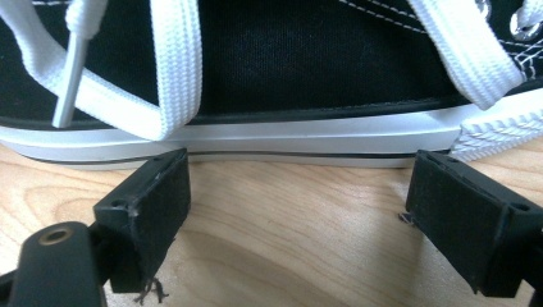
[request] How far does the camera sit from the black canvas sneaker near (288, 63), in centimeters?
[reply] 8 cm
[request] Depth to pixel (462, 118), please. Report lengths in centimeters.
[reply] 9 cm
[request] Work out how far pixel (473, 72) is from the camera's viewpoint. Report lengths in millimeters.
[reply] 68 mm
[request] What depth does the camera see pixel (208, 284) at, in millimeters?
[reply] 90 mm
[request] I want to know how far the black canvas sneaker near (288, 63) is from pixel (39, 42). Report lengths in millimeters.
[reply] 58 mm
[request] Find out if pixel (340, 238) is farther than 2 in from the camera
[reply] yep
